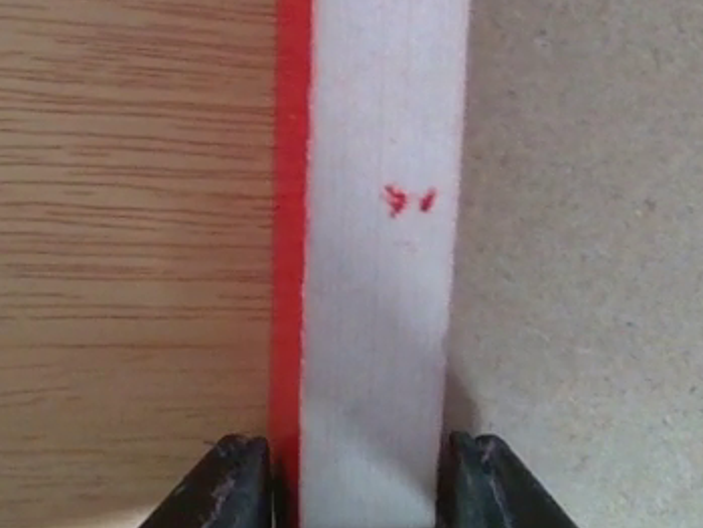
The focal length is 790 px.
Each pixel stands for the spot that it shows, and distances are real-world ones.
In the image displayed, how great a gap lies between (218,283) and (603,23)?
0.182 feet

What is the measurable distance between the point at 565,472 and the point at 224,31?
7.2 cm

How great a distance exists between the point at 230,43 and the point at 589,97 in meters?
0.043

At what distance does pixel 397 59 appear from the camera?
74mm

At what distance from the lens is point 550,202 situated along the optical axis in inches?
3.80

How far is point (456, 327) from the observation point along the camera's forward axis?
97 millimetres

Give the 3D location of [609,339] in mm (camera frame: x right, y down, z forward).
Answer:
(34, 10, 104)

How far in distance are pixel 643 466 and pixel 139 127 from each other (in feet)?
0.268

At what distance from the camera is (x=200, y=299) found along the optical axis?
9.5cm

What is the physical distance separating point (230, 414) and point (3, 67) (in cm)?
4.9

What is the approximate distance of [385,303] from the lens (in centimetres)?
8.1

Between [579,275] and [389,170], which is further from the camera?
[579,275]

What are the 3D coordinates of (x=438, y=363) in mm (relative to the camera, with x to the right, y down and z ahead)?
(9, 10, 85)

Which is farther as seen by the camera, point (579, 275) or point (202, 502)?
point (579, 275)

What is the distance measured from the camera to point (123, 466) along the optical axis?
9.9 cm

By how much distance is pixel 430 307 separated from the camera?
0.082m

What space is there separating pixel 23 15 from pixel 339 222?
0.132 feet

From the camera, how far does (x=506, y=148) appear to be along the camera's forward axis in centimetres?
9.3

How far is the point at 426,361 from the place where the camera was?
84 mm

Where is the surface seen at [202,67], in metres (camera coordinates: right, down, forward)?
(-0.017, -0.022, 0.087)
